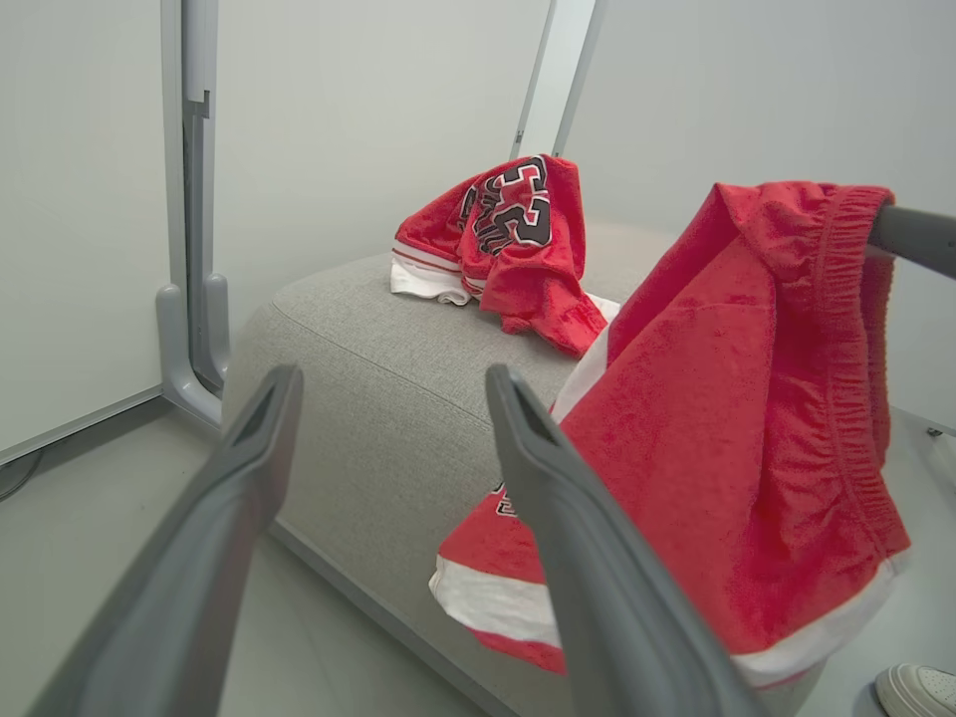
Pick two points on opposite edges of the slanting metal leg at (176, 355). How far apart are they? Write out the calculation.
Actual size ≈ 19.0 cm
Edges: (156, 297), (198, 417)
Apparent size = √((198 − 156)² + (417 − 297)²) = 127 px
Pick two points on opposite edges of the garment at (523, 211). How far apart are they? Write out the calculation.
Actual size ≈ 14.6 cm
Edges: (489, 311), (544, 155)
Apparent size = √((544 − 489)² + (311 − 155)²) = 165 px
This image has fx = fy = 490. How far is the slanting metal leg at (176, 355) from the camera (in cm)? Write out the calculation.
Depth = focal length × actual size / apparent size = 490 × 19.0 / 127 = 73.3 cm
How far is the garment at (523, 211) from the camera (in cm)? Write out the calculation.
Depth = focal length × actual size / apparent size = 490 × 14.6 / 165 = 43.4 cm
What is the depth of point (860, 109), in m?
1.035
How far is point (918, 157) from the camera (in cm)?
101.5
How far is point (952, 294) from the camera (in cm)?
107.1
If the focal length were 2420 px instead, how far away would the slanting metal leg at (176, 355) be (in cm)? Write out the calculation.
Depth = focal length × actual size / apparent size = 2420 × 19.0 / 127 = 362.0 cm
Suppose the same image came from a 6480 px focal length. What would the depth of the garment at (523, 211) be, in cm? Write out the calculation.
Depth = focal length × actual size / apparent size = 6480 × 14.6 / 165 = 573.4 cm
